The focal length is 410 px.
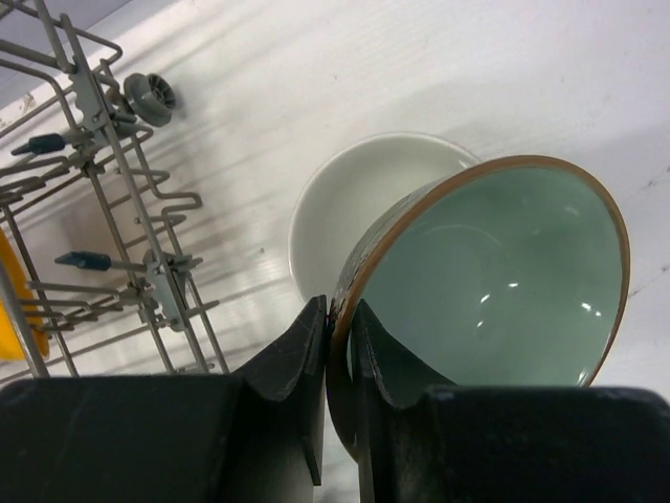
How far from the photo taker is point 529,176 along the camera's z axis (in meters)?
0.151

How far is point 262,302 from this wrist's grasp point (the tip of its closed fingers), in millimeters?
160

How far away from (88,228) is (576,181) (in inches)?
13.55

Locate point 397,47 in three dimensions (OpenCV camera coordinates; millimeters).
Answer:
(33, -129, 252)

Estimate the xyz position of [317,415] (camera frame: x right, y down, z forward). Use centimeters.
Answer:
(-0.6, 4.0, 10.3)

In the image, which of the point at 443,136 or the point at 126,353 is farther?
the point at 126,353

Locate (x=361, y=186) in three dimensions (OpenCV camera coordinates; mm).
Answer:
(11, -44, 251)

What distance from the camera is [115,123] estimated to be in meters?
0.224

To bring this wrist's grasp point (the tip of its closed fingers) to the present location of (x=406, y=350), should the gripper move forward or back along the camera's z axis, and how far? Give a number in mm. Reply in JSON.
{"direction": "back", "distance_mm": 57}

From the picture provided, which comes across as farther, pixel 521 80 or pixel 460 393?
pixel 521 80

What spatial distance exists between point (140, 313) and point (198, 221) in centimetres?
7.6

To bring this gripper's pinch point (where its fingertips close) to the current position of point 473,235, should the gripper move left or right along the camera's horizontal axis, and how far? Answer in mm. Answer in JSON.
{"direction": "right", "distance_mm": 58}

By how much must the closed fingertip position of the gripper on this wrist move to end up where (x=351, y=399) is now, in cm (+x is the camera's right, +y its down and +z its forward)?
(0.4, 2.4, -2.7)

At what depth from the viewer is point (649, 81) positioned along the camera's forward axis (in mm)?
219

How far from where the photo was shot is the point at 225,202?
0.296 m

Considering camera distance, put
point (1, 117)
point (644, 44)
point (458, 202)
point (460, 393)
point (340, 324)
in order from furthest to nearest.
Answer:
point (1, 117) > point (644, 44) > point (458, 202) > point (340, 324) > point (460, 393)

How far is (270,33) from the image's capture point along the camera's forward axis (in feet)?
0.893

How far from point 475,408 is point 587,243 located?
0.532ft

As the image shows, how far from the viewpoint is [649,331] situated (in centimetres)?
23.3

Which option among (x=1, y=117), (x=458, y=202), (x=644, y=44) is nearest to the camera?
(x=458, y=202)

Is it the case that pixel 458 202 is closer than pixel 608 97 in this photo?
Yes

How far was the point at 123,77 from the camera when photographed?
1.007 feet

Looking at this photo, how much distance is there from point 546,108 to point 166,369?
0.325 m

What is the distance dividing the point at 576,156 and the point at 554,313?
0.342ft

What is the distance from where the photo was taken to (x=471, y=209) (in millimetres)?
172

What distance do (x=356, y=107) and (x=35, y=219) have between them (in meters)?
0.290

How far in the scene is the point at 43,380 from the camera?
0.113 ft
